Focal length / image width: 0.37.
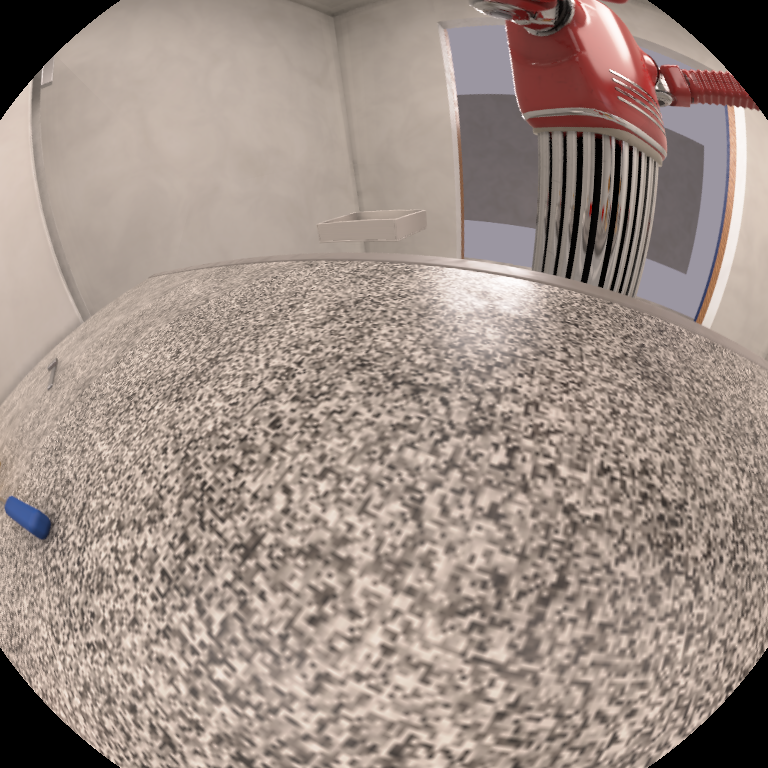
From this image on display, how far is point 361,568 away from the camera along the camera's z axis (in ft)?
0.243

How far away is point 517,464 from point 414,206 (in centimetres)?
255.2

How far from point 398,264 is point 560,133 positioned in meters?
0.428

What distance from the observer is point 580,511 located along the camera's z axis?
2.99 inches

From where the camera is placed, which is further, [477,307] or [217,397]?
[477,307]

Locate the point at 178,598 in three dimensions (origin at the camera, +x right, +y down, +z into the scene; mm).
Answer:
(-75, 78, 61)

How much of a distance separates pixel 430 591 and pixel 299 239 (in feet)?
7.325

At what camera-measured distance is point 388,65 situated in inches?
48.02

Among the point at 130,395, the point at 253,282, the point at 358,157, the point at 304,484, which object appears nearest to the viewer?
the point at 304,484

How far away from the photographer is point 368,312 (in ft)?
0.657

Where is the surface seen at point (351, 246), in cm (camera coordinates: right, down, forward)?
(-30.7, -129.9, 242.5)

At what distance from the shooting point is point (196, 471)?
4.17 inches

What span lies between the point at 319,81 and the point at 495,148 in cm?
491.4

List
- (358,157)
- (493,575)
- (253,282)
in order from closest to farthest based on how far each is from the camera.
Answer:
(493,575)
(253,282)
(358,157)

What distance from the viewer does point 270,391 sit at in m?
0.144

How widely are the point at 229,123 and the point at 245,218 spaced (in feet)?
2.233

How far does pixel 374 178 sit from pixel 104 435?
8.871ft

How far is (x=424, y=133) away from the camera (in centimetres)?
159.8

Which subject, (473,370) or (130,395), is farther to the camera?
(130,395)

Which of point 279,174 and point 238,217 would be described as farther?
point 279,174

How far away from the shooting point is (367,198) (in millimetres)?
2227

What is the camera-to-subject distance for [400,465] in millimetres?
103

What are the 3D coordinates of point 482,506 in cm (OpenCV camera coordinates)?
(3.4, 4.2, 8.6)
